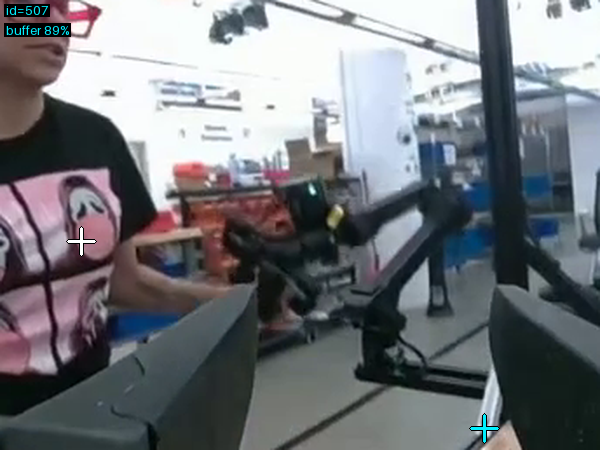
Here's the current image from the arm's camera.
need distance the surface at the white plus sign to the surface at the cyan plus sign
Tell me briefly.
About 1.9 feet, straight-line.
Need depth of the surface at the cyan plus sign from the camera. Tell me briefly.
About 2.4 feet from the camera.
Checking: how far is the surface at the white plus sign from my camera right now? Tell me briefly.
2.4 feet or so.
